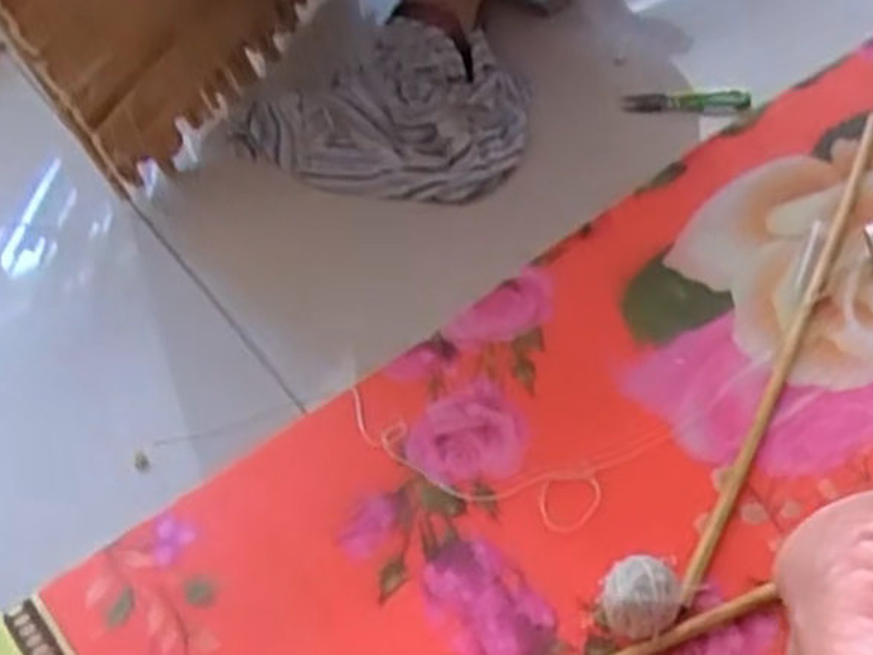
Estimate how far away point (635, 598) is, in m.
0.665
